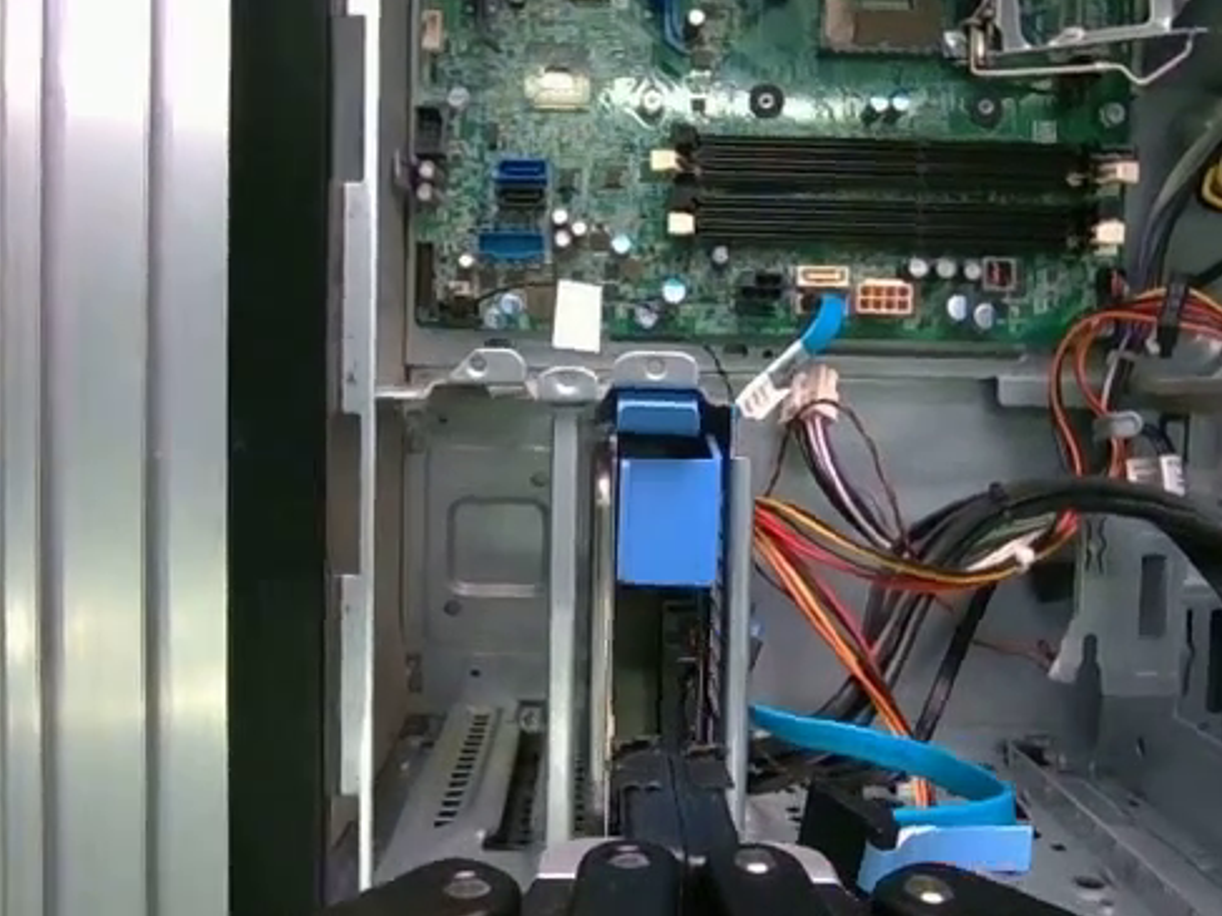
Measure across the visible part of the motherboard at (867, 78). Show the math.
Real span ≈ 24.3 cm
Endpoints: (416, 71), (1129, 83)
Span in pixels = √((1129 - 416)² + (83 - 71)²) = 713 px
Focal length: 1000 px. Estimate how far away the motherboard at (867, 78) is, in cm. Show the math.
Depth = focal length × real span / span in pixels = 1000 × 24.3 / 713 = 34.1 cm
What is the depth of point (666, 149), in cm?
33.8
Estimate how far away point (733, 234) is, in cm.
33.4
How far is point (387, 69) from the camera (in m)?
0.304
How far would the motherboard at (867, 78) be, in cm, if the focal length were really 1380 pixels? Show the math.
Depth = focal length × real span / span in pixels = 1380 × 24.3 / 713 = 47.0 cm
